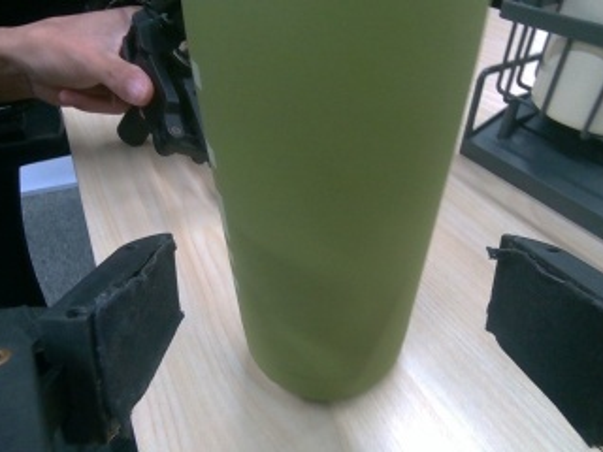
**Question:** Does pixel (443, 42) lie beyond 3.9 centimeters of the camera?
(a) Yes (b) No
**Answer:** (a) Yes

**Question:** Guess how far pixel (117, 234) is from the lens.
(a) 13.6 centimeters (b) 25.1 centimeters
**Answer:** (b) 25.1 centimeters

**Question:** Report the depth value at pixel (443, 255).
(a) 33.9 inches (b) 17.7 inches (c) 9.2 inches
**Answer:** (c) 9.2 inches

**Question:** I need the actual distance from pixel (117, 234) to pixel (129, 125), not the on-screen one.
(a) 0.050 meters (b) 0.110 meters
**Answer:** (b) 0.110 meters

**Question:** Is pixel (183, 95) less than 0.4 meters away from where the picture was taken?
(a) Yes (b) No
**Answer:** (a) Yes

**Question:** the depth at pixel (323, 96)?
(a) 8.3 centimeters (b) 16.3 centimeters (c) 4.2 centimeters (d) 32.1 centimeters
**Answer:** (a) 8.3 centimeters

